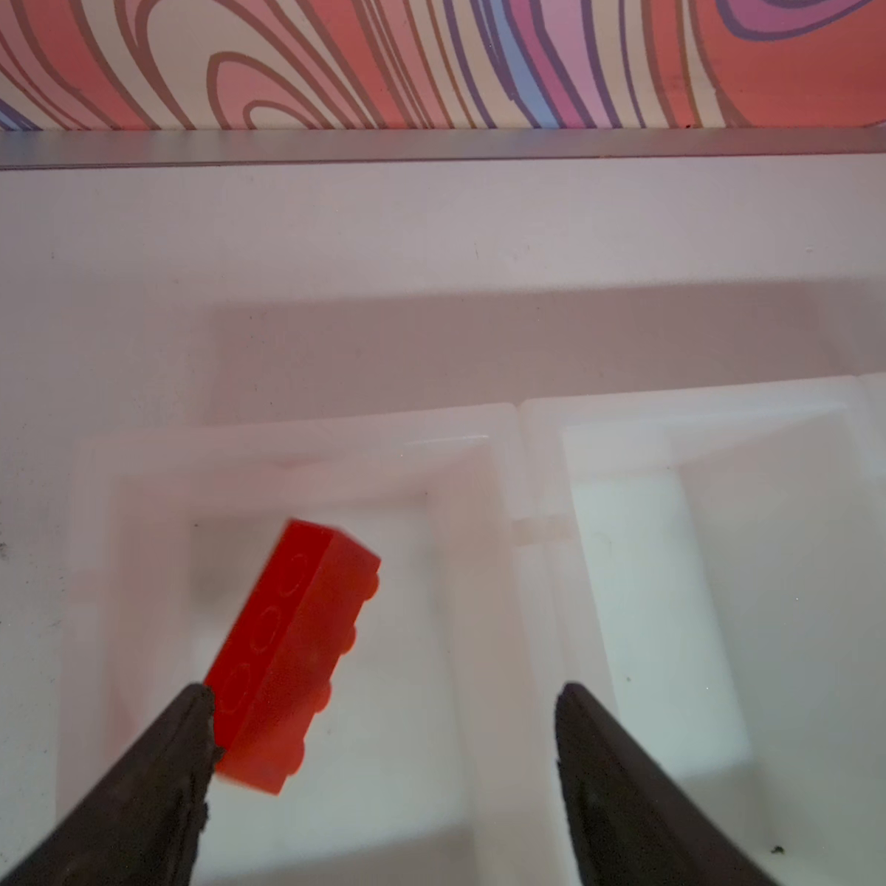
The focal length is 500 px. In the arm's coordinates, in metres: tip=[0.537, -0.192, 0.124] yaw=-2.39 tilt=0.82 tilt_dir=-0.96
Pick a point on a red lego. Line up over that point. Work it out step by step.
Red lego: at (293, 632)
Where the gripper would land: (339, 674)
Error right in the image ~ -0.017 m
Error up in the image ~ 0.014 m
Image right, in the arm's axes = (cos(yaw), sin(yaw)) = (cos(-2.39), sin(-2.39)) = (-0.731, -0.683)
Image up, in the arm's axes = (-sin(yaw), cos(yaw)) = (0.683, -0.731)
Move = error right * image right + error up * image up = -0.017 * (-0.731, -0.683) + 0.014 * (0.683, -0.731) = (0.022, 0.001) m
Goal = tip + move = (0.537, -0.192) + (0.022, 0.001) = (0.559, -0.191) m
Distance to move = sqrt(0.022**2 + 0.001**2) = 0.022 m
Lined up before the move (within 0.02 m)? 0.022 >= 0.02, so no
